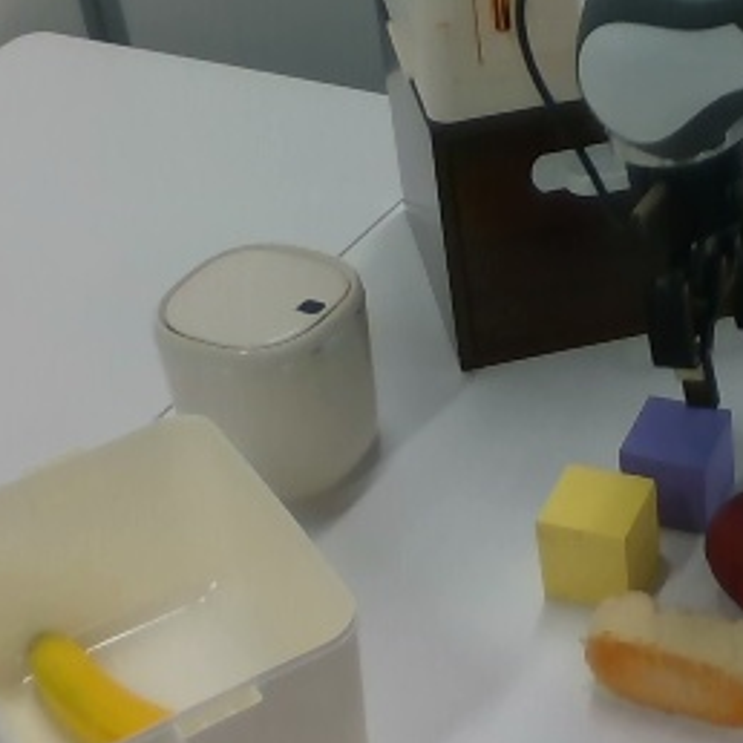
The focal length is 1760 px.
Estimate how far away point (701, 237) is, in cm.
105.8
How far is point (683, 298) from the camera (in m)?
1.05
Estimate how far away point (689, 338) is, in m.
1.06
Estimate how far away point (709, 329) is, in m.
1.08
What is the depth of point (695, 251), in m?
1.07
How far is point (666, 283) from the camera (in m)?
1.05
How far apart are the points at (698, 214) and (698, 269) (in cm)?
3.7
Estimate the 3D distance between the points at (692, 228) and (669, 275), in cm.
3.1
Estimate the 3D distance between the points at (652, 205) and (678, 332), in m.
0.08
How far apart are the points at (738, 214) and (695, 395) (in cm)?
12.1
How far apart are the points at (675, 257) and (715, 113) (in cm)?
21.2
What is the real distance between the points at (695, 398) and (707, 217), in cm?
12.2
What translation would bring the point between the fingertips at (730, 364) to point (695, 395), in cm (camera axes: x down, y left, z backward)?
1.7, 2.7, 4.6
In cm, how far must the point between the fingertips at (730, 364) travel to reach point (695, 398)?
5.6
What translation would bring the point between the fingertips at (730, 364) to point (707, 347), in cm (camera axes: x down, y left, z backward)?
-1.5, 2.2, 6.4
